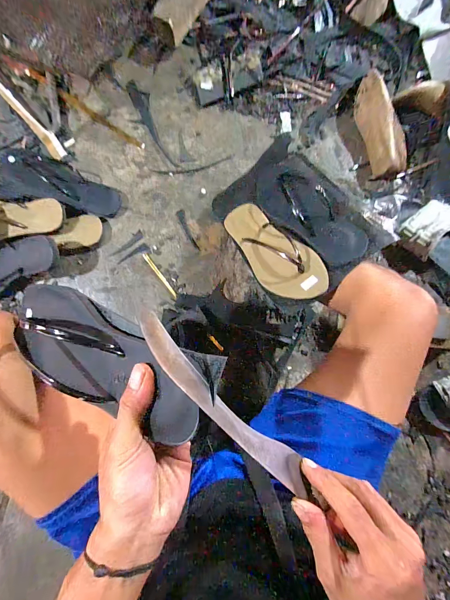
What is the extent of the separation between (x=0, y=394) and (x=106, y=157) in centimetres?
58.4

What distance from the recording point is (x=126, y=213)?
26.17 inches

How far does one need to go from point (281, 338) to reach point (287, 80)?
1.981 ft

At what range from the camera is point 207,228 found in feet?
2.193

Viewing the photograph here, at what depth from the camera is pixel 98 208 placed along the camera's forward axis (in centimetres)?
65.5

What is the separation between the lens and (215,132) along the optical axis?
2.298ft

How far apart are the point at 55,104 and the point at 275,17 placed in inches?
21.66

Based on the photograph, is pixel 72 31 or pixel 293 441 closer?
pixel 293 441

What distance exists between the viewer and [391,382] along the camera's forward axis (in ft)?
1.274

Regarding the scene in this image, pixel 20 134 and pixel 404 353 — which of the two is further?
pixel 20 134

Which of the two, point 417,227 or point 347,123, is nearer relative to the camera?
point 417,227

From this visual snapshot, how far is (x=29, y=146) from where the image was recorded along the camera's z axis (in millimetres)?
684

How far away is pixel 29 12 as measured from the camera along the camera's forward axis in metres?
0.641

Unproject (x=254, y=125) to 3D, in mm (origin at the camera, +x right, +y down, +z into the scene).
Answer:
(69, -414, 704)

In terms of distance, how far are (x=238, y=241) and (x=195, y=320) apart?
0.202 metres

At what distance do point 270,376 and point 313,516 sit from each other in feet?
1.286

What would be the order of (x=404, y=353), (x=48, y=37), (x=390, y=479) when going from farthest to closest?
(x=48, y=37)
(x=390, y=479)
(x=404, y=353)

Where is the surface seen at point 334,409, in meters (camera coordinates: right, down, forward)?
(0.147, 0.147, 0.398)

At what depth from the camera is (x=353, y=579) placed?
223 mm

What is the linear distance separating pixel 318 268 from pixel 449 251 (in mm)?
370

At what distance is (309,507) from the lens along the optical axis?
9.36 inches

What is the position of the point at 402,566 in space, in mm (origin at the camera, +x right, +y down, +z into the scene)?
(125, 187, 208)

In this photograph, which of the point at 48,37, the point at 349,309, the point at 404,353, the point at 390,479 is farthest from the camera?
the point at 48,37
